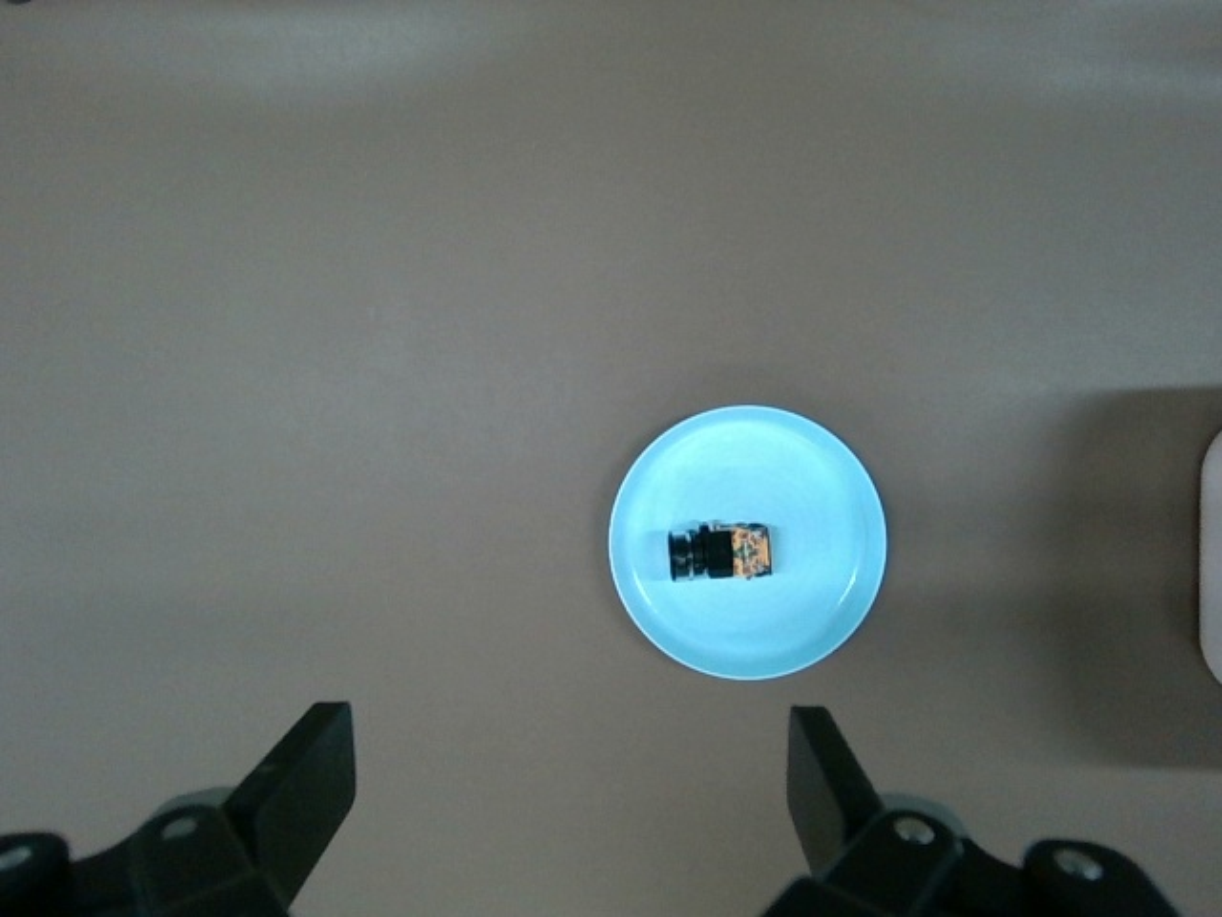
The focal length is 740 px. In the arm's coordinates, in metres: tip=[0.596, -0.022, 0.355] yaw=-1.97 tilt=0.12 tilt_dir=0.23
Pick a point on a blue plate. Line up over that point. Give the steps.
Blue plate: at (766, 467)
Where the gripper would land: (640, 560)
Offset right in the picture ≈ 0.087 m
Offset up in the picture ≈ 0.063 m
Picture right, in the arm's axes = (cos(yaw), sin(yaw)) = (cos(-1.97), sin(-1.97)) = (-0.389, -0.921)
Picture up, in the arm's axes = (-sin(yaw), cos(yaw)) = (0.921, -0.389)
Move = offset right * picture right + offset up * picture up = 0.087 * (-0.389, -0.921) + 0.063 * (0.921, -0.389) = (0.024, -0.105) m
Goal = tip + move = (0.596, -0.022) + (0.024, -0.105) = (0.620, -0.127) m
Distance to move = sqrt(0.024^2 + (-0.105)^2) = 0.108 m
Lined up to begin with (within 0.02 m)? 0.108 >= 0.02, so no
